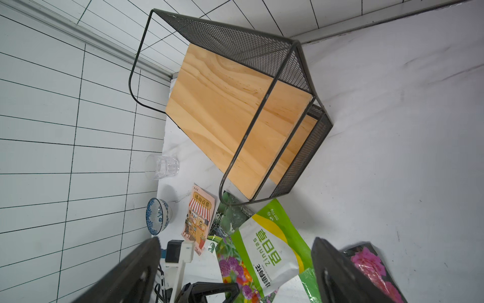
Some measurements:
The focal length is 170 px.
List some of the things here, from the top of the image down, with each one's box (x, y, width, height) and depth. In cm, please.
- clear glass cup: [145, 154, 34, 26], 57.2 cm
- orange illustrated packet: [182, 185, 34, 70], 51.9 cm

